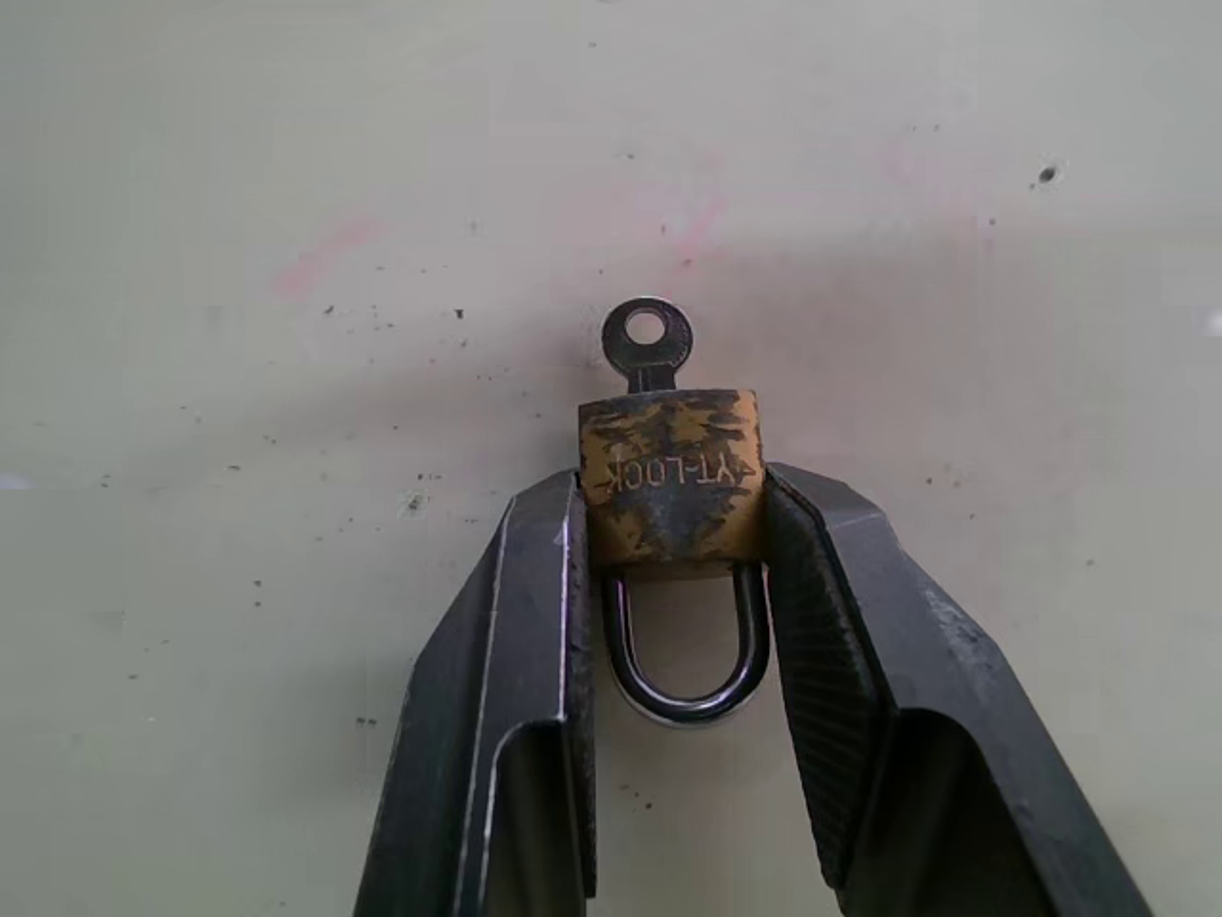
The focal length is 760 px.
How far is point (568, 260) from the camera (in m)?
0.124
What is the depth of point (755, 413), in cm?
9.7
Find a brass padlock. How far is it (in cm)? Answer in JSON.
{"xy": [673, 459], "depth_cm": 9.3}
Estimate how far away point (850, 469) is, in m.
0.112
